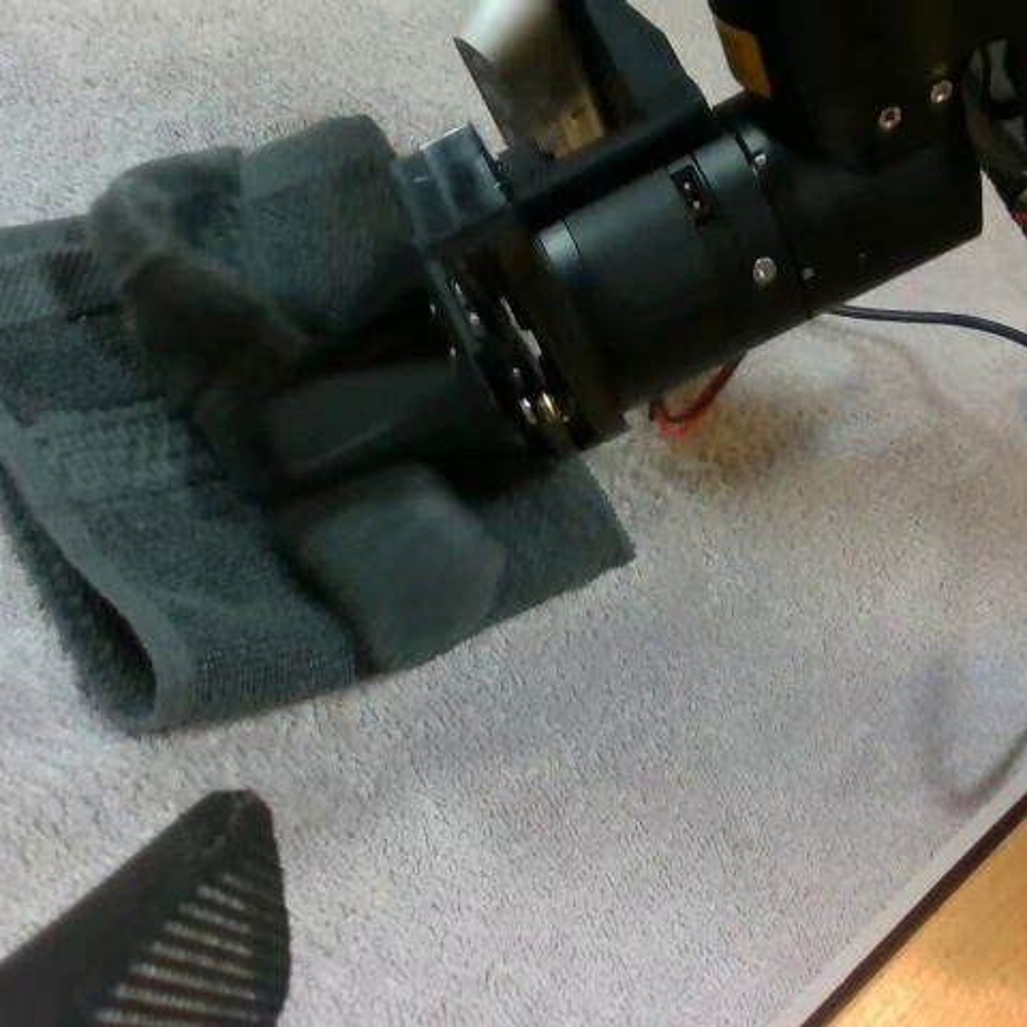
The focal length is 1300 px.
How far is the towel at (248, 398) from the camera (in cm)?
34.8
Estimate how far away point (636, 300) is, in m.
0.283
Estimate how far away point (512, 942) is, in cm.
33.1
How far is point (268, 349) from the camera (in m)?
0.315
